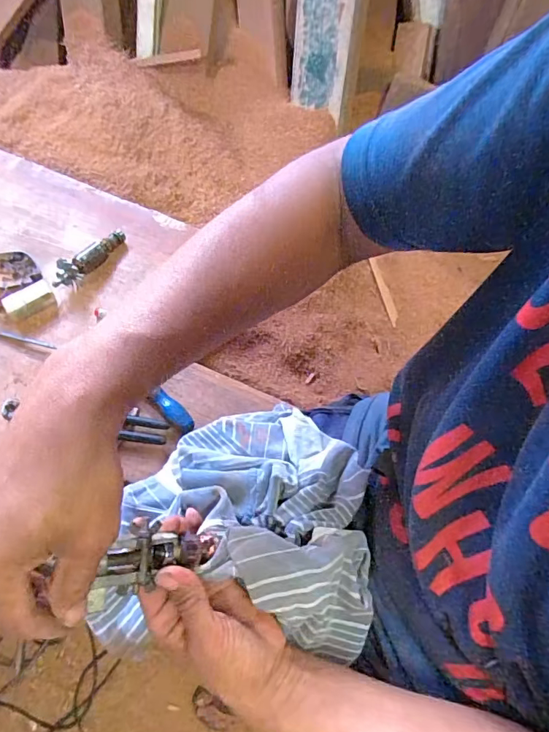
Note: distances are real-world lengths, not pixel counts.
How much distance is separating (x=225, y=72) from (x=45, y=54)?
1.395 feet

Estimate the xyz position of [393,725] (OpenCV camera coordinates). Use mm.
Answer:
(83, 253, 327)

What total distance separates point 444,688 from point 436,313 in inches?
26.20

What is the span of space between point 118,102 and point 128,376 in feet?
2.79

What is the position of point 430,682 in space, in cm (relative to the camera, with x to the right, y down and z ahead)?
(12.8, 26.2, 38.6)

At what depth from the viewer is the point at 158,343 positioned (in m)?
0.26

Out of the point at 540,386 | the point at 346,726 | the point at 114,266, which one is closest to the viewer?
the point at 540,386

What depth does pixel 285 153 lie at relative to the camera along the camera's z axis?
953 mm

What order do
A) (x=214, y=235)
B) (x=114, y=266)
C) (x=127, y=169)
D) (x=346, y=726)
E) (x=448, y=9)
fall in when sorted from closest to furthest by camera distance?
(x=214, y=235) → (x=346, y=726) → (x=114, y=266) → (x=127, y=169) → (x=448, y=9)

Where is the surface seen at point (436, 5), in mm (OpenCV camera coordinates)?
(360, -807, 1014)

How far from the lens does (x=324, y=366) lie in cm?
82.3

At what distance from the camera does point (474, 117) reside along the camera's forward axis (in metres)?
0.24

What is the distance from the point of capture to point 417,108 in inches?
10.97

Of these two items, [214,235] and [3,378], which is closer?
[214,235]

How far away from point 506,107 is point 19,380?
643mm

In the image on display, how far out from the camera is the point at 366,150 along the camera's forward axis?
0.959 feet

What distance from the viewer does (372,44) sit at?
1.07 meters

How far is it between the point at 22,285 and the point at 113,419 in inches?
21.81

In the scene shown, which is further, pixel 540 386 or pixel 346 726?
pixel 346 726

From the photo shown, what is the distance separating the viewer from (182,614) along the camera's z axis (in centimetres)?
34.3

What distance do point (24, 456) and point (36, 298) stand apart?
52.4cm

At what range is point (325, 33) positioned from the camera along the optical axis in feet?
2.87

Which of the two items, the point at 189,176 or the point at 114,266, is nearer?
the point at 114,266
